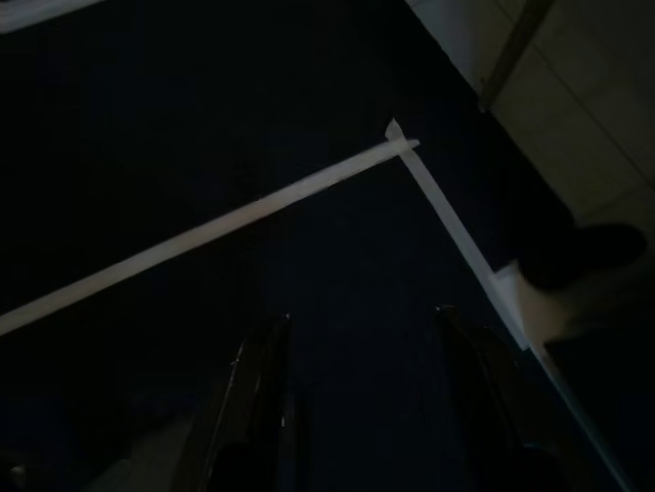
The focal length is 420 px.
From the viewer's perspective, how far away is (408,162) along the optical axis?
58.8cm

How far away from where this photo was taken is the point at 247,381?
7.8 centimetres

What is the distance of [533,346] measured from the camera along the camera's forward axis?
0.563 meters

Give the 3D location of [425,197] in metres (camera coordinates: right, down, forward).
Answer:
(0.136, -0.060, 0.577)

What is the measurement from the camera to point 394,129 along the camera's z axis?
0.601 metres

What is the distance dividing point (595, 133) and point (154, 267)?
0.659 m

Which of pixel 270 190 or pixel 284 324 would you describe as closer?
pixel 284 324

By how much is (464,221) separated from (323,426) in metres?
0.327

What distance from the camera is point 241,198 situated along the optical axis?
0.582 metres

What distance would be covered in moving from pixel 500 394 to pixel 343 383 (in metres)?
0.468

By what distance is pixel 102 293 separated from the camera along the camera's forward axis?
1.865ft

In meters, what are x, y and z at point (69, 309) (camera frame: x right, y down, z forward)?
(-0.353, 0.094, 0.564)

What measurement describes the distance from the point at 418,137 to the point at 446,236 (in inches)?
5.86

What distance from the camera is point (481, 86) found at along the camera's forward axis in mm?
626

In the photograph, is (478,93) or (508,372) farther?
(478,93)

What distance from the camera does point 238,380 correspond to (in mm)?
78

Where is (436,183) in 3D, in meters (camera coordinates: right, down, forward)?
(0.154, -0.079, 0.583)

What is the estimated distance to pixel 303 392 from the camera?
513mm

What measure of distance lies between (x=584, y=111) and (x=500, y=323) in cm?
33.2

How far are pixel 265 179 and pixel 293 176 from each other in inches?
1.54
